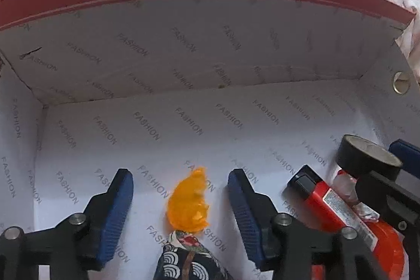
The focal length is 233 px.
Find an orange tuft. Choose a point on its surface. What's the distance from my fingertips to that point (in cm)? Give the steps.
Where the fingertips would meet: at (178, 174), depth ≈ 13.1 cm
Orange tuft: at (188, 205), depth ≈ 10.7 cm
Forward = object depth − fingertip depth = 10.7 − 13.1 = -2.4 cm
Right of the fingertips ≈ 0.4 cm
Down from the fingertips ≈ 0.9 cm
Straight-line distance = √(forward² + right² + down²) = √((-2.4)² + 0.4² + 0.9²) = 2.6 cm
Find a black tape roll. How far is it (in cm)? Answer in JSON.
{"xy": [368, 157], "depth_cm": 9.5}
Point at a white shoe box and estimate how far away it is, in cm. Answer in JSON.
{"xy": [84, 125], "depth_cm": 14.0}
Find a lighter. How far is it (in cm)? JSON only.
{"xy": [326, 201], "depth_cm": 10.4}
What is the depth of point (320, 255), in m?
0.06
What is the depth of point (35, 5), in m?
0.08
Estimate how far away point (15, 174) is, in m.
0.10
